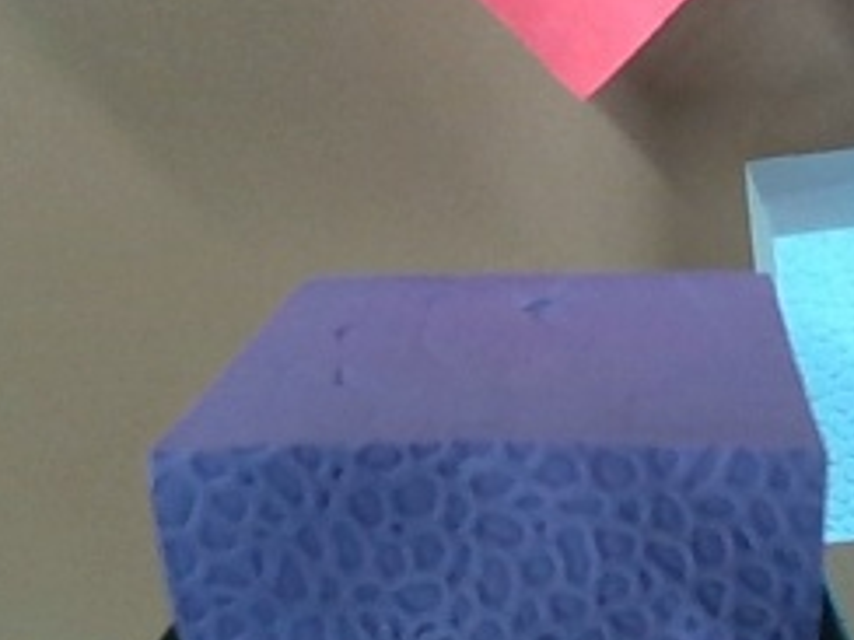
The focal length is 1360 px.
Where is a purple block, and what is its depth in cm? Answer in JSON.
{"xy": [491, 522], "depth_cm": 12.4}
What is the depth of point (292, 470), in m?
0.123
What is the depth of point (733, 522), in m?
0.123
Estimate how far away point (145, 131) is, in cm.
29.8
